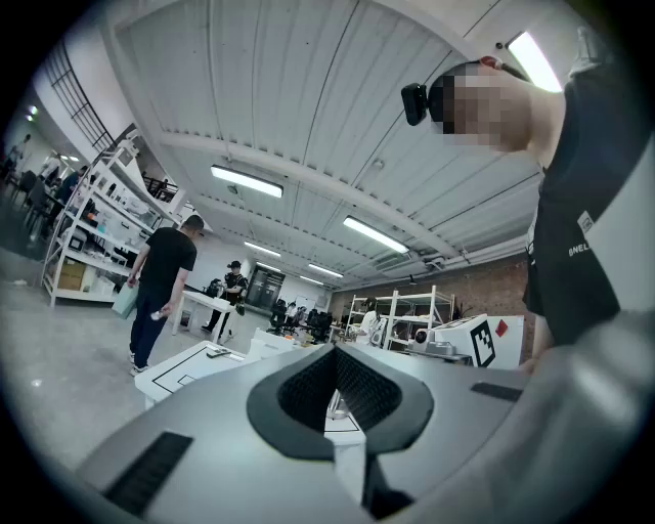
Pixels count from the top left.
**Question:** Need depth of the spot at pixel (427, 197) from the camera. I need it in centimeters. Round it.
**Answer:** Looks like 181 centimeters.

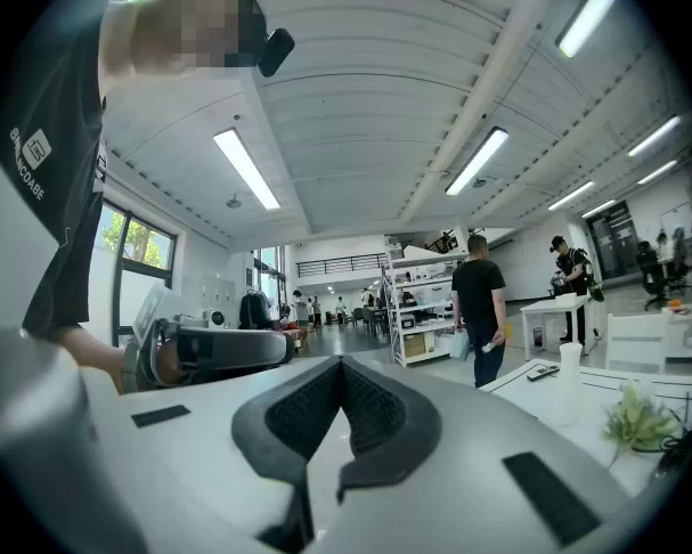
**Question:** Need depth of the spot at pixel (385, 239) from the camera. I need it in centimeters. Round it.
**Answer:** Looks like 326 centimeters.

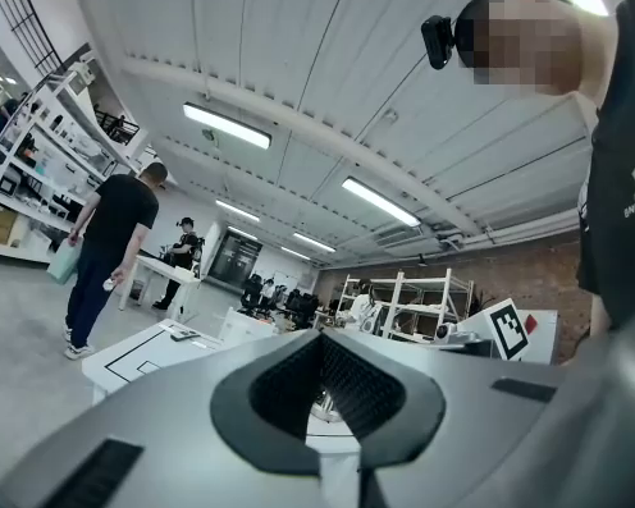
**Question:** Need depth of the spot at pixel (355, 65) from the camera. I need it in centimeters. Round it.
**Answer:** Looks like 114 centimeters.

